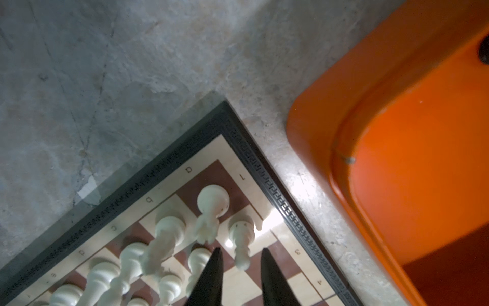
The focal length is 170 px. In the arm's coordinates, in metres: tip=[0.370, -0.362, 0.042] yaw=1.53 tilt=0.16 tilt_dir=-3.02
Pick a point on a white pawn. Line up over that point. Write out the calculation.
White pawn: at (239, 232)
Going straight down, the gripper lands at: (239, 257)
Error right in the picture ≈ 0.001 m
Error up in the picture ≈ 0.008 m
Picture right, in the arm's axes = (cos(yaw), sin(yaw)) = (cos(1.53), sin(1.53)) = (0.041, 0.999)
Picture up, in the arm's axes = (-sin(yaw), cos(yaw)) = (-0.999, 0.041)
Move = error right × picture right + error up × picture up = 0.001 × (0.041, 0.999) + 0.008 × (-0.999, 0.041) = (-0.008, 0.001) m
New position = tip + move = (0.370, -0.362) + (-0.008, 0.001) = (0.362, -0.361) m
Distance to move = √((-0.008)² + 0.001²) = 0.008 m
Lined up to begin with (within 0.02 m)? 0.008 < 0.02, so yes
